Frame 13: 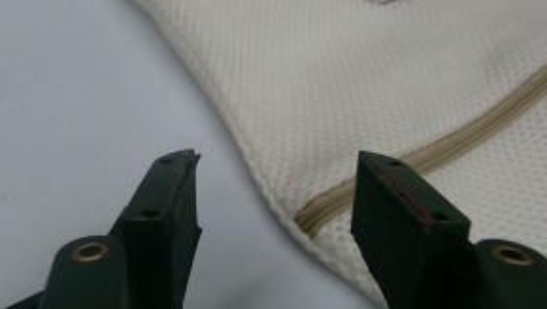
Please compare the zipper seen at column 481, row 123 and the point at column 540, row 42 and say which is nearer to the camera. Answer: the zipper seen at column 481, row 123
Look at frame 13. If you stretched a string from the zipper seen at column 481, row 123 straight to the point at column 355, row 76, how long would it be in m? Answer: approximately 0.067 metres
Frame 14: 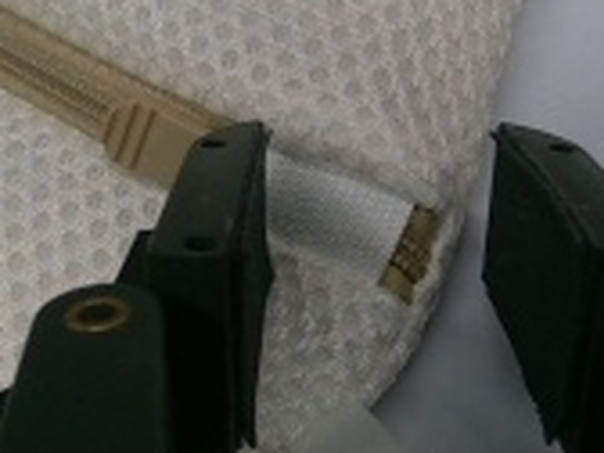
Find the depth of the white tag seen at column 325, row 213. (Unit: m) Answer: approximately 0.101 metres
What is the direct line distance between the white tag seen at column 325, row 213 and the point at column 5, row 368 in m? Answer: approximately 0.045 metres
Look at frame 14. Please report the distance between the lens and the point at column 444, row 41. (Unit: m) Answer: approximately 0.104 metres
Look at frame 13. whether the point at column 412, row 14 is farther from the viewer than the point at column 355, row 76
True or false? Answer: true
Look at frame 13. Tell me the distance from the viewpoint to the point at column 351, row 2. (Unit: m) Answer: approximately 0.258 metres
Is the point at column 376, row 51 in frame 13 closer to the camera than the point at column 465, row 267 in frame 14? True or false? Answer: false
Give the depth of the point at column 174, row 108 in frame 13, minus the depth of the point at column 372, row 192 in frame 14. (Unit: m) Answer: 0.097 metres
